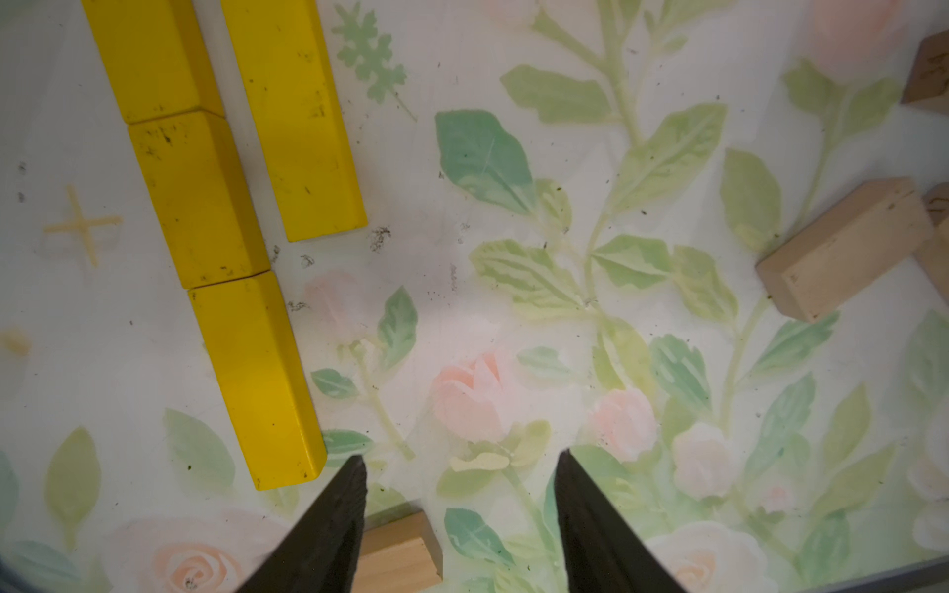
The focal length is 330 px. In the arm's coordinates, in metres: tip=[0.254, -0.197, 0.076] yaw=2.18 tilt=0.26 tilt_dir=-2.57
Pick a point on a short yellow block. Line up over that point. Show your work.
Short yellow block: at (146, 33)
Spot straight below the gripper: (463, 368)
Offset right in the image ≈ -0.111 m
Offset up in the image ≈ 0.127 m
Image right, in the arm's axes = (cos(yaw), sin(yaw)) = (cos(2.18), sin(2.18)) = (-0.572, 0.820)
Image up, in the arm's axes = (-sin(yaw), cos(yaw)) = (-0.820, -0.572)
Move = offset right * image right + offset up * image up = -0.111 * (-0.572, 0.820) + 0.127 * (-0.820, -0.572) = (-0.041, -0.164) m
New position = tip + move = (0.254, -0.197) + (-0.041, -0.164) = (0.213, -0.361) m
Length of the move = sqrt((-0.041)^2 + (-0.164)^2) = 0.169 m
Lined up before moving (within 0.02 m)? 0.169 >= 0.02, so no
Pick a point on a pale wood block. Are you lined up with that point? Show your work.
Pale wood block: at (841, 233)
Spot straight below the gripper: (463, 368)
Offset right in the image ≈ 0.160 m
Offset up in the image ≈ 0.060 m
Image right, in the arm's axes = (cos(yaw), sin(yaw)) = (cos(2.18), sin(2.18)) = (-0.572, 0.820)
Image up, in the arm's axes = (-sin(yaw), cos(yaw)) = (-0.820, -0.572)
Move = offset right * image right + offset up * image up = 0.160 * (-0.572, 0.820) + 0.060 * (-0.820, -0.572) = (-0.141, 0.097) m
New position = tip + move = (0.254, -0.197) + (-0.141, 0.097) = (0.113, -0.100) m
Length of the move = sqrt((-0.141)^2 + 0.097^2) = 0.171 m
Lined up (within 0.02 m)? 0.171 >= 0.02, so no
